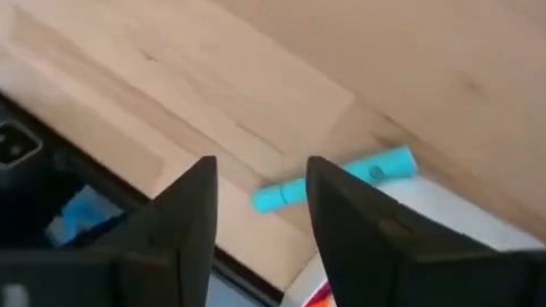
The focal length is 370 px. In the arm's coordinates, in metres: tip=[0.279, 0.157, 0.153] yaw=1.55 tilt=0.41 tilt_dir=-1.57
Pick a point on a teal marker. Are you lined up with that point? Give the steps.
Teal marker: at (381, 167)
Going straight down, the gripper lands at: (344, 62)
Error right in the image ≈ 0.031 m
Error up in the image ≈ -0.064 m
Image right, in the arm's axes = (cos(yaw), sin(yaw)) = (cos(1.55), sin(1.55)) = (0.021, 1.000)
Image up, in the arm's axes = (-sin(yaw), cos(yaw)) = (-1.000, 0.021)
Move = error right * image right + error up * image up = 0.031 * (0.021, 1.000) + (-0.064) * (-1.000, 0.021) = (0.065, 0.030) m
Goal = tip + move = (0.279, 0.157) + (0.065, 0.030) = (0.344, 0.187) m
Length of the move = sqrt(0.065^2 + 0.030^2) = 0.072 m
Lined up (within 0.02 m)? 0.072 >= 0.02, so no
